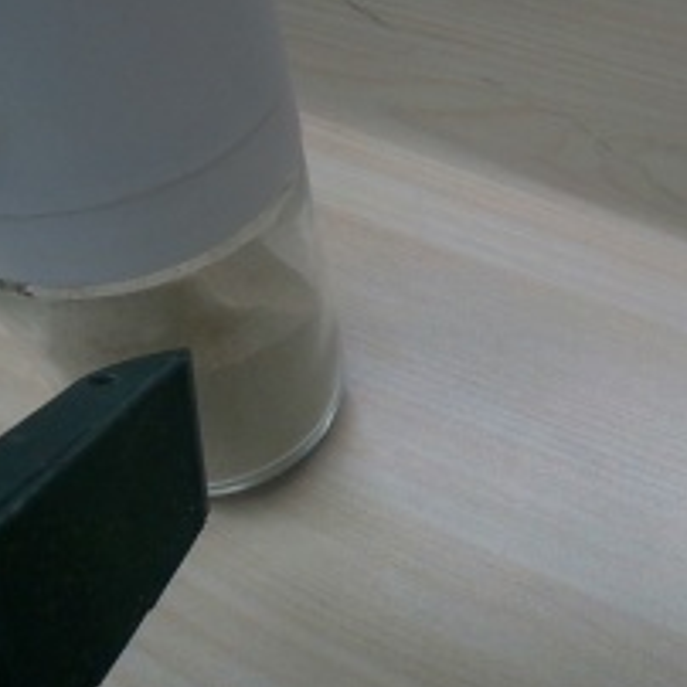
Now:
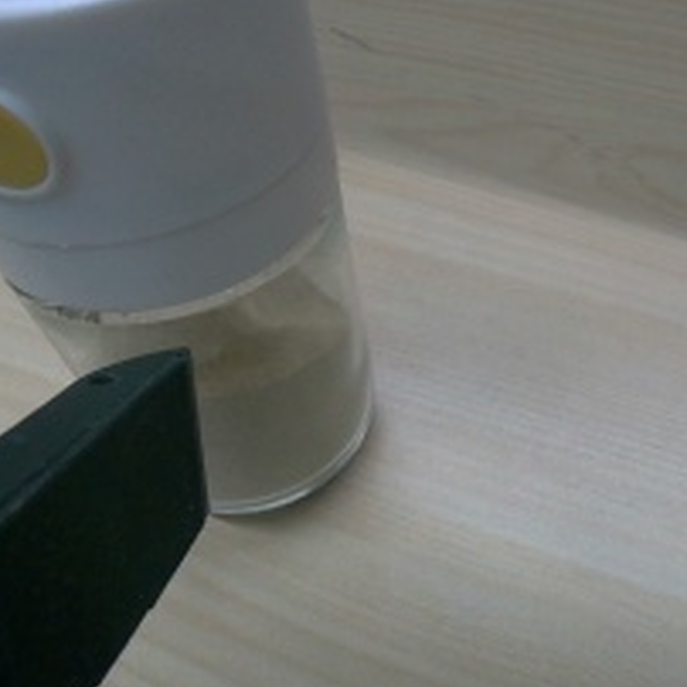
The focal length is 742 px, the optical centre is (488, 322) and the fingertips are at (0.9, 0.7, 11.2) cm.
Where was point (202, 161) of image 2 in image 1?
[130, 134]
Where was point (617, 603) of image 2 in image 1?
[576, 617]
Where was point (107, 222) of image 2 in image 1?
[30, 193]
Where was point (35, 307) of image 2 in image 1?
out of view
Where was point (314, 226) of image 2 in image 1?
[266, 207]
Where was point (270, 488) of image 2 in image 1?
[223, 473]
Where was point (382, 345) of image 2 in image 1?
[358, 331]
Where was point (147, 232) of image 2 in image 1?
[77, 206]
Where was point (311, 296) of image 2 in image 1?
[275, 276]
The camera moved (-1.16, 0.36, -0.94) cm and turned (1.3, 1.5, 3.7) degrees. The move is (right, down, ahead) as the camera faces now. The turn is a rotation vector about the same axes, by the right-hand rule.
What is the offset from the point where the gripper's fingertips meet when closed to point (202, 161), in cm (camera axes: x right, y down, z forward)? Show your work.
Match in image 1: (130, 134)
Lens distortion: small
With the camera's turn undone = (130, 134) rotated by (-1.3, -1.5, -3.7) degrees = (97, 174)
Disparity in x = 97 - 202 = -105 px
Pixels from centre = 97 - 488 = -391 px
Depth = (focal length * move right - pixels from centre * move ahead) / disparity = (742 * (-1.16) - (-391) * (-0.94)) / (-105) = (-860.72 - 367.54) / (-105) = -1228.26 / (-105) = 11.7 cm
Right of the camera = (x - centre x) * depth / focal length = (202 - 488) * 11.7 / 742 = -4.5 cm
Down from the camera = (y - centre y) * depth / focal length = (161 - 322) * 11.7 / 742 = -2.5 cm
Offset = (right, down, depth) - fingertips = (-4.5, -2.5, 11.7) - (0.9, 0.7, 11.2) = (-5.4, -3.2, 0.5) cm
Would closing now pinch that exact spot? no
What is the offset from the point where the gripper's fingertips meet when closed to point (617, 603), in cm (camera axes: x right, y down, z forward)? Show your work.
Match in image 1: (576, 617)
Lens distortion: small
With the camera's turn undone = (576, 617) rotated by (-1.3, -1.5, -3.7) degrees = (577, 630)
Disparity in x = 577 - 617 = -40 px
Pixels from centre = 577 - 488 = 89 px
Depth = (focal length * move right - pixels from centre * move ahead) / disparity = (742 * (-1.16) - 89 * (-0.94)) / (-40) = (-860.72 - (-83.66)) / (-40) = -777.06 / (-40) = 19.4 cm
Right of the camera = (x - centre x) * depth / focal length = (617 - 488) * 19.4 / 742 = 3.4 cm
Down from the camera = (y - centre y) * depth / focal length = (603 - 322) * 19.4 / 742 = 7.3 cm
Offset = (right, down, depth) - fingertips = (3.4, 7.3, 19.4) - (0.9, 0.7, 11.2) = (2.5, 6.6, 8.2) cm
Would closing now pinch that exact spot? no
